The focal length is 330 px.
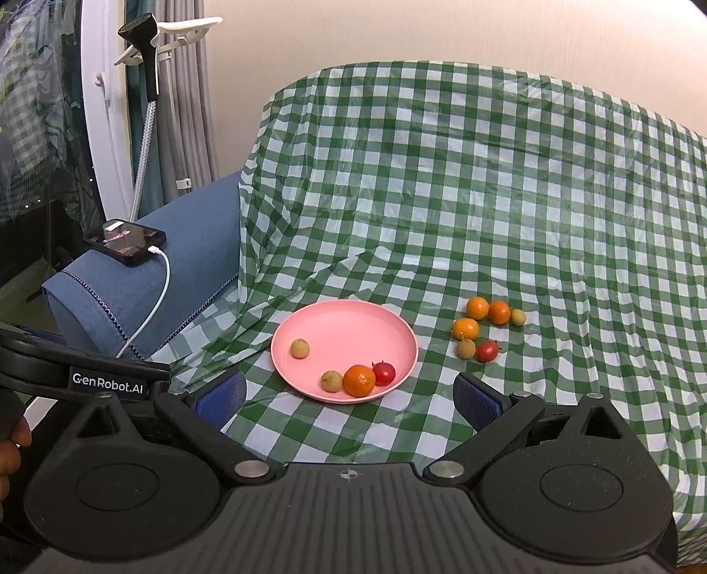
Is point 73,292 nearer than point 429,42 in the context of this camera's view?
Yes

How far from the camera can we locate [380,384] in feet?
1.296

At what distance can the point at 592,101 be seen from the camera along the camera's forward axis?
20.59 inches

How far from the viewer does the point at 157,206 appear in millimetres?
860

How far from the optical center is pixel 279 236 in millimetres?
664

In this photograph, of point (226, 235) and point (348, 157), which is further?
point (348, 157)

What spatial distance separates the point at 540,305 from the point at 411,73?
1.922ft

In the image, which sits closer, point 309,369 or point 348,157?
point 309,369

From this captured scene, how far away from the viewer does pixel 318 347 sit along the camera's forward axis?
460 mm

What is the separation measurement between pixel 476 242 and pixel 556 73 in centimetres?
54.4

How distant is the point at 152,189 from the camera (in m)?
0.827

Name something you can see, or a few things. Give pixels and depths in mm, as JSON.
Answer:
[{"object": "round pink plastic plate", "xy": [350, 327], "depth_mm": 492}, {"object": "slack green-checked cloth", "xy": [442, 198], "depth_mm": 683}]

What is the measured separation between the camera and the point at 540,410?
0.251 feet

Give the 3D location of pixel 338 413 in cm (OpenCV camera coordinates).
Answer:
(-1.5, 13.8, 37.3)

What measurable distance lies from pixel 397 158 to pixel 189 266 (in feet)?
1.635

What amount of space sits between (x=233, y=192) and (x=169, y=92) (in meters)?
0.459

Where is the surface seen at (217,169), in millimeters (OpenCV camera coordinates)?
(-503, -477, 1107)

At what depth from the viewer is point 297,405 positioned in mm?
380
